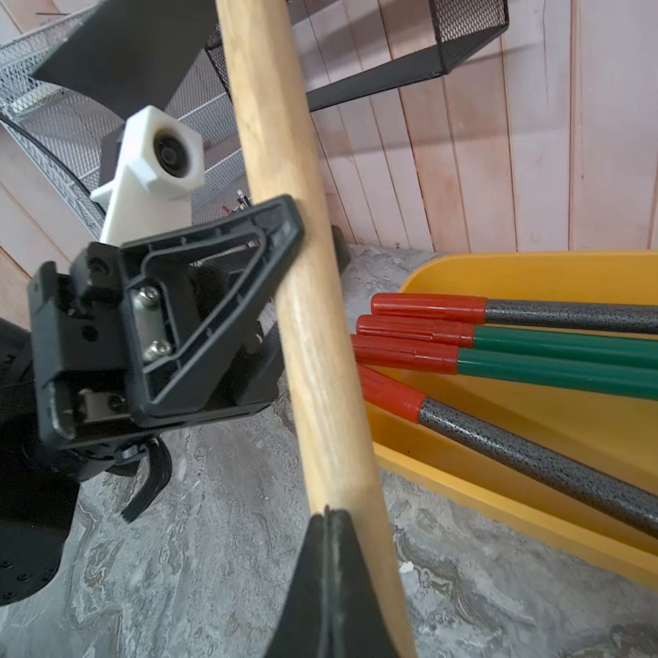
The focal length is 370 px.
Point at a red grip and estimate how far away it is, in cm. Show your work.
Pixel: (439, 307)
Opposite edges: (371, 303), (485, 311)
Apparent span = sqrt((485 - 371)^2 + (311 - 303)^2) = 114 px
Actual span: about 11.1 cm
Depth = focal length * actual span / apparent span = 370 * 11.1 / 114 = 36.0 cm
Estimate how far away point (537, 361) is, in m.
0.30
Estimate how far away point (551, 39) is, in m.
0.37
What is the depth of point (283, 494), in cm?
38.6
